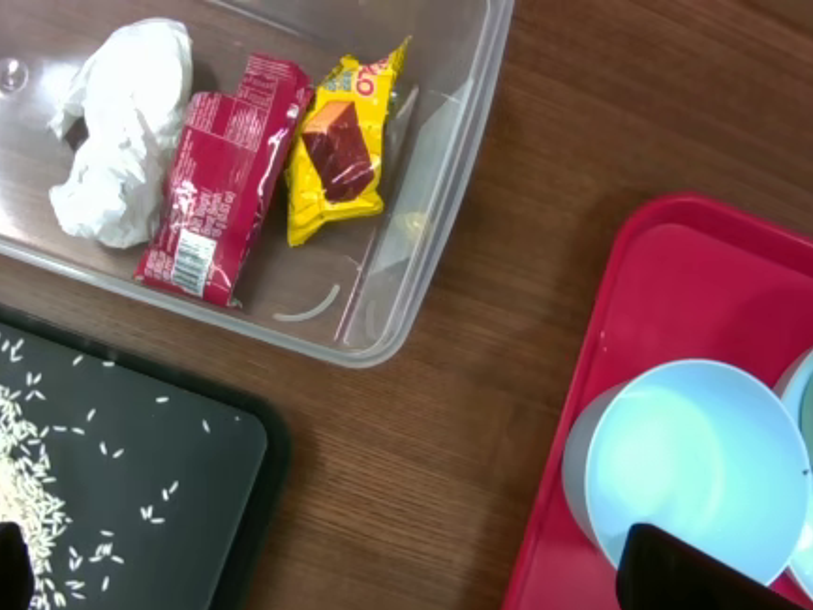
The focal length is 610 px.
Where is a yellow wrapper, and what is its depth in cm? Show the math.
Position in the image: (335, 169)
Opposite edges: (299, 134), (382, 147)
Span in the image = √((382 - 299)² + (147 - 134)²) = 84 px
Physical span ≈ 4.0 cm
Depth = focal length · physical span / span in the image = 610 · 4.0 / 84 = 29.0 cm
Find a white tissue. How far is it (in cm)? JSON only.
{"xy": [130, 87], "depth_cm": 27.6}
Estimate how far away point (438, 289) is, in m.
0.332
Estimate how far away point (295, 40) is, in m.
0.331
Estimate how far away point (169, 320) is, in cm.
31.3
